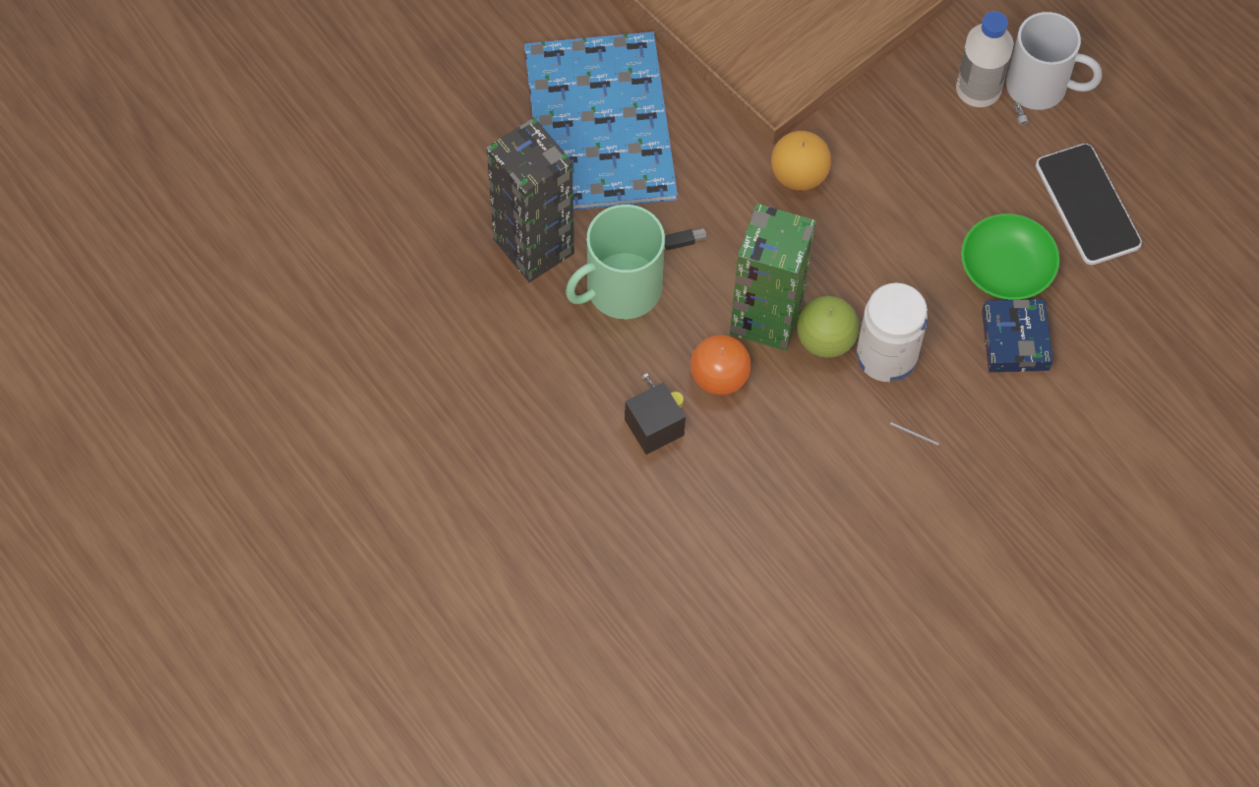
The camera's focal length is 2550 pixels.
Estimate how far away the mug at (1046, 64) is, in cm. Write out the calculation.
Physical size ≈ 10.4 cm
Opposite edges: (1025, 21), (1063, 97)
Size in the image = sqrt((1063 - 1025)^2 + (97 - 21)^2) = 85 px
Depth = focal length * physical size / size in the image = 2550 * 10.4 / 85 = 312.0 cm
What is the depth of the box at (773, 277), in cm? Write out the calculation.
Physical size ≈ 8.0 cm
Opposite edges: (736, 267), (804, 286)
Size in the image = sqrt((804 - 736)^2 + (286 - 267)^2) = 71 px
Depth = focal length * physical size / size in the image = 2550 * 8.0 / 71 = 287.3 cm
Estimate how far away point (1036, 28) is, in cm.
311.2
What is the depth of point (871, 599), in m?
2.862
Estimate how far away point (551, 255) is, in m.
3.012
